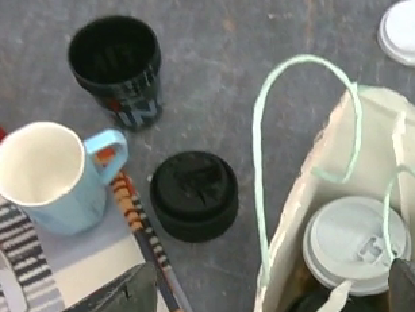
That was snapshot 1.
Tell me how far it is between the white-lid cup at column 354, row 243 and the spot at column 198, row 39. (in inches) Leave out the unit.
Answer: 14.6
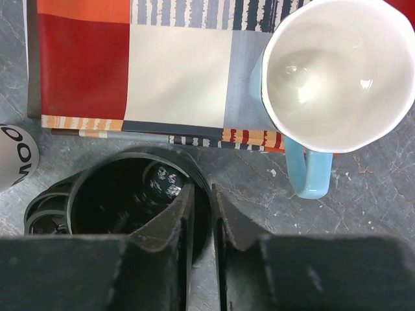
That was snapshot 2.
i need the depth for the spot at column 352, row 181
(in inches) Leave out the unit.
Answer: 10.2
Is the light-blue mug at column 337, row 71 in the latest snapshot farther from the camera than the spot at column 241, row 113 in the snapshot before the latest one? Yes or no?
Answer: no
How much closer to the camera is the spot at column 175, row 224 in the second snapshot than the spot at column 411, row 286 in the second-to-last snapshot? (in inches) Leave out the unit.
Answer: 0.9
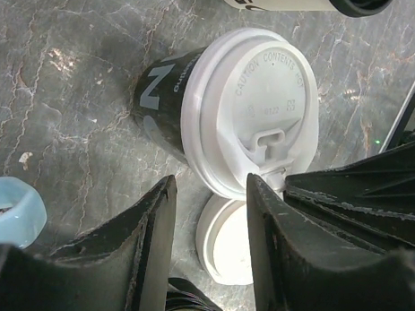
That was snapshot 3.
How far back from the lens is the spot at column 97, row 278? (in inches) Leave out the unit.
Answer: 2.2
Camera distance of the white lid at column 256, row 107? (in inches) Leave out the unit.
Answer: 6.6
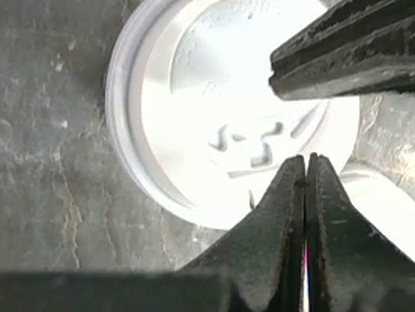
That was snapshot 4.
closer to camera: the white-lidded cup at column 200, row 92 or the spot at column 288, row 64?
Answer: spot at column 288, row 64
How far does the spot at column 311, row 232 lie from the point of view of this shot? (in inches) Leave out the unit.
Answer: 3.8
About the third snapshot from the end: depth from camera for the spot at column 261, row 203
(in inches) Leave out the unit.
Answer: 10.6
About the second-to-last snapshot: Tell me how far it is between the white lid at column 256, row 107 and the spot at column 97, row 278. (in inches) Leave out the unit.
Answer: 5.0
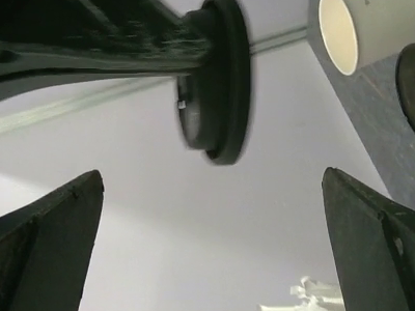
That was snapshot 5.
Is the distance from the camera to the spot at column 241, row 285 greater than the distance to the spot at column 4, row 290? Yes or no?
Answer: yes
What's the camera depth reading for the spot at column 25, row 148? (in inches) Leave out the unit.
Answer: 35.9
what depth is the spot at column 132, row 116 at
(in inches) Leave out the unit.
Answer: 35.7
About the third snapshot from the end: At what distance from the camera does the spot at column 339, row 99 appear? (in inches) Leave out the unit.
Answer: 15.1
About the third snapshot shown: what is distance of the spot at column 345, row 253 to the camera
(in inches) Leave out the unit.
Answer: 2.7
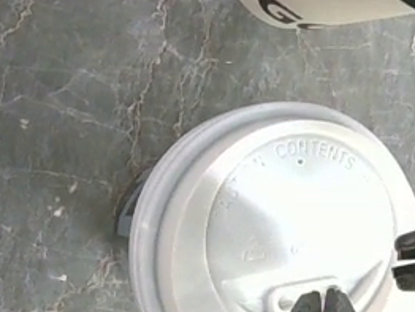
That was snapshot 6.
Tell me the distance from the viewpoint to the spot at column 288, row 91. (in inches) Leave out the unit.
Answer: 11.2
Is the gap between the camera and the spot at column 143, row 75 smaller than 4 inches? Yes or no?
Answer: no
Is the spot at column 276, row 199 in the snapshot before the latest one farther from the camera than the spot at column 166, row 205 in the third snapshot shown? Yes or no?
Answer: yes
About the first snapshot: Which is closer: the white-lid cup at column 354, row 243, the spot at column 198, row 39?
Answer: white-lid cup at column 354, row 243
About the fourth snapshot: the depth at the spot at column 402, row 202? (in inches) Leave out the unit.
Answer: 12.5
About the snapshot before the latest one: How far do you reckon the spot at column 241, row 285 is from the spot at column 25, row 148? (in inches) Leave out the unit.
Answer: 22.0
